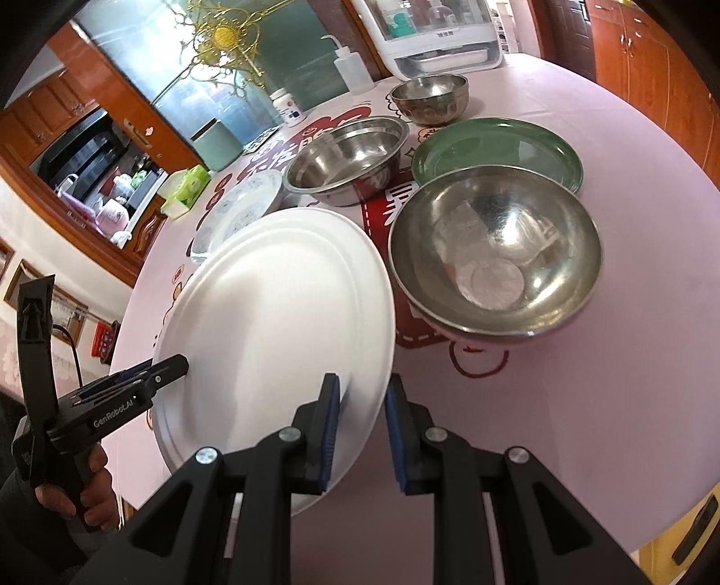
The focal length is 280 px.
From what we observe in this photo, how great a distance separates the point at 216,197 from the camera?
51.1cm

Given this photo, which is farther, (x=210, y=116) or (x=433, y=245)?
(x=210, y=116)

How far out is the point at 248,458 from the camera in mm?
71

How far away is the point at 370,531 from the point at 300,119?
731 mm

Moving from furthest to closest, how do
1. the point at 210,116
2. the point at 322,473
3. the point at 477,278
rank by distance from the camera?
the point at 210,116 → the point at 477,278 → the point at 322,473

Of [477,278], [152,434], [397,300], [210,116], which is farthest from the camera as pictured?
[210,116]

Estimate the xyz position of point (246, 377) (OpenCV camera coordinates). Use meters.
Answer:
(-0.077, 0.045, 0.169)

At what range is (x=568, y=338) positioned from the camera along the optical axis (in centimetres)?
14.4

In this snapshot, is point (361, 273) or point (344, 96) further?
point (344, 96)

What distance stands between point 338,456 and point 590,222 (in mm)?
176

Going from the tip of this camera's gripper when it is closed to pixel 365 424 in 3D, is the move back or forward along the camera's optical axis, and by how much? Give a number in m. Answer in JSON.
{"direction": "back", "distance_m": 0.018}

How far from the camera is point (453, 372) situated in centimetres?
16.9

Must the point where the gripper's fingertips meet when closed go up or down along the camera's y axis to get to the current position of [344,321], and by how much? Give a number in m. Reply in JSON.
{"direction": "up", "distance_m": 0.030}

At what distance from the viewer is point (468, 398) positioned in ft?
0.52

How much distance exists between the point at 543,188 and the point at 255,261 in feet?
0.71

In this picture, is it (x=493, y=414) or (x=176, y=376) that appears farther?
(x=176, y=376)

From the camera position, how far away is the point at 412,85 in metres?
0.30

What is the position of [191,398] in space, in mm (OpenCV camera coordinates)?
(-139, 73, 185)

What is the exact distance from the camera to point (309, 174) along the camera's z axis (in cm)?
30.9

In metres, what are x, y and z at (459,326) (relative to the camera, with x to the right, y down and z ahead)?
(0.043, 0.008, 0.116)

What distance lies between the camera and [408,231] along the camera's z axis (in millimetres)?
157

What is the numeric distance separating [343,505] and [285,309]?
0.14 m

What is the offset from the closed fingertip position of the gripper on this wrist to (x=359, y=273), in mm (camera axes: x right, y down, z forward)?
(-2, -56, 16)

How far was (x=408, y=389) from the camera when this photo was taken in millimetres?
176

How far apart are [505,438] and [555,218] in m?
0.13

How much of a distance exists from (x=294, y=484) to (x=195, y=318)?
0.684 ft

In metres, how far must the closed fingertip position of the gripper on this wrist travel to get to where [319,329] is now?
0.04
